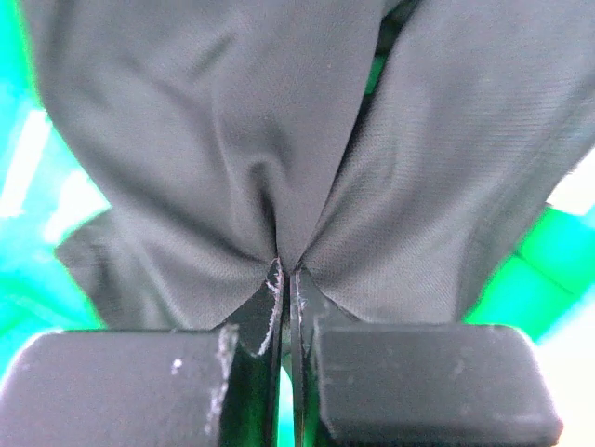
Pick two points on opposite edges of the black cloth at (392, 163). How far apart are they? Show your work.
Actual size ≈ 19.7 cm
Edge pixels: (82, 163), (573, 163)
Size in pixels = 573 - 82 = 491 px
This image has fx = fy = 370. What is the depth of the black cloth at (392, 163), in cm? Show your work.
Depth = focal length * actual size / size in pixels = 370 * 19.7 / 491 = 14.8 cm
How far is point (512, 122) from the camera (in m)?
0.131
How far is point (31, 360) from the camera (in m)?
0.032
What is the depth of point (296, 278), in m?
0.125
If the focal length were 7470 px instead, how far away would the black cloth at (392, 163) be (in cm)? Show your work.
Depth = focal length * actual size / size in pixels = 7470 * 19.7 / 491 = 299.7 cm
